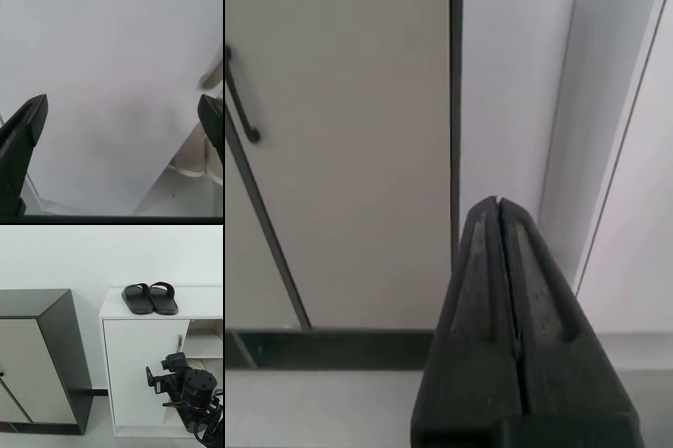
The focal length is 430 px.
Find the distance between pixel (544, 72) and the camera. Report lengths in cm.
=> The camera is 79.1 centimeters from pixel (544, 72).
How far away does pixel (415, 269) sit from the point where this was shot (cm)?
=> Maybe 68.9 centimeters.
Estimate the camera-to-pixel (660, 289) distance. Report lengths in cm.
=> Looks like 73.6 centimeters.
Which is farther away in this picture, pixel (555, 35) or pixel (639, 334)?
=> It would be pixel (639, 334).
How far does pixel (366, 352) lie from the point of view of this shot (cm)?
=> About 88.5 centimeters.
